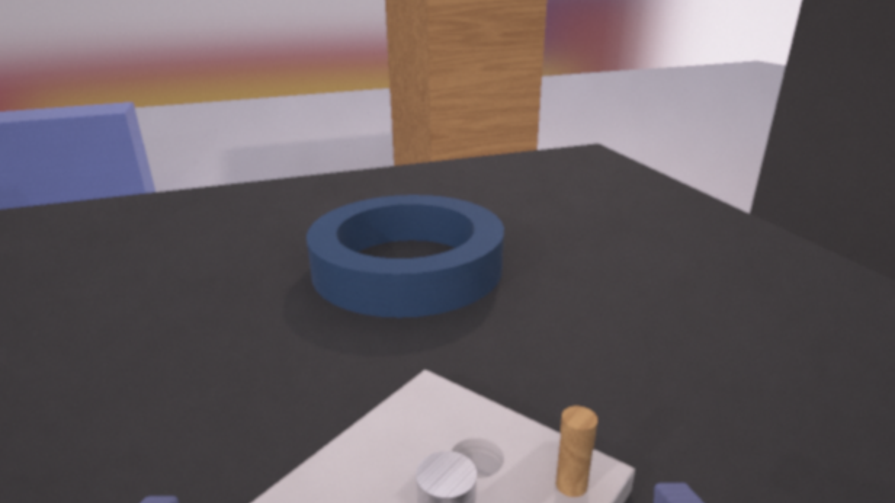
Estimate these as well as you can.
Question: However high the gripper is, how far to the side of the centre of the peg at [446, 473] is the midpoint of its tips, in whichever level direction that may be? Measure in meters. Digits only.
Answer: 0.022

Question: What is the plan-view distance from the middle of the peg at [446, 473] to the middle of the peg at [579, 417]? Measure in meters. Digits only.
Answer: 0.045

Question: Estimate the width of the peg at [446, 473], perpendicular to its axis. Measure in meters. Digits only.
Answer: 0.015

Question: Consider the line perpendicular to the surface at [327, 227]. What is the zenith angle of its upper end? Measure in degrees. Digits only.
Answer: 0

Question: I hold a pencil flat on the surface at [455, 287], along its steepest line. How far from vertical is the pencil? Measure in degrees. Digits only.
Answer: 0

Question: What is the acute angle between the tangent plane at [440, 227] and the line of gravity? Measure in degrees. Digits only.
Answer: 0

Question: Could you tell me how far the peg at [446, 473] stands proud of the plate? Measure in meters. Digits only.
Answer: 0.029

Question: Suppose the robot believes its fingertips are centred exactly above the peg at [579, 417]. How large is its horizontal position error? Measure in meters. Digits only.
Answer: 0.062

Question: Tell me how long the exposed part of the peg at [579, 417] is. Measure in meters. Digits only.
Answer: 0.026

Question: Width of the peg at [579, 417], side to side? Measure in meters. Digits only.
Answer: 0.010

